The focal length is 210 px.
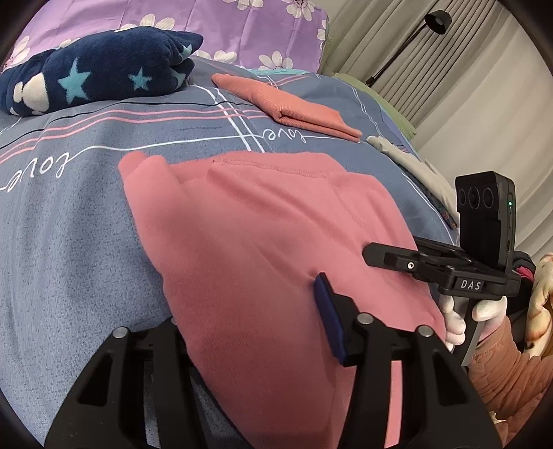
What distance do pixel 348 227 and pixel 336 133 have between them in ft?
0.65

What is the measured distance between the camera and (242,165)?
5.91 inches

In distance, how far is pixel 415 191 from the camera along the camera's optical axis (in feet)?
1.04

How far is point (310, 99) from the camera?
53.3 centimetres

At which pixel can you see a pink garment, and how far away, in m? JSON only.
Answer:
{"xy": [262, 234], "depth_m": 0.125}

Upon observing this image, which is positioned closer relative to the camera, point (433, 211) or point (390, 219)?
point (390, 219)

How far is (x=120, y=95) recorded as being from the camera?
5.81 inches

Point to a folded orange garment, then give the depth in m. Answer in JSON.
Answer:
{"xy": [290, 107], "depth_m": 0.240}

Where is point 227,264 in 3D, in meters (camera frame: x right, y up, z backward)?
(-0.021, -0.018, -0.094)

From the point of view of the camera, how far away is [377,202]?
0.607 ft

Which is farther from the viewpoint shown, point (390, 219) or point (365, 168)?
point (365, 168)

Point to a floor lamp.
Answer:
(434, 21)

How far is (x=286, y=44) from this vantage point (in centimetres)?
72.3

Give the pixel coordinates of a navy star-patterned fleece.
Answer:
[94,78]

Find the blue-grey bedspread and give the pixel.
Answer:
[68, 221]

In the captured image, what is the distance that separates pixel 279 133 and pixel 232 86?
162 mm

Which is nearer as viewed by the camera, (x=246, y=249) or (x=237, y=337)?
(x=237, y=337)

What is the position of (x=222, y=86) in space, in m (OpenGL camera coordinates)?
(-0.097, 0.260, -0.329)

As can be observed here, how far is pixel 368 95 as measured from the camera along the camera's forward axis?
0.67m

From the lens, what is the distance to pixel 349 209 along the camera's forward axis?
17.3 cm

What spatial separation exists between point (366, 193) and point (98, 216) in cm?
21.3

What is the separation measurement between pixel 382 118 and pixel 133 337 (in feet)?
2.92
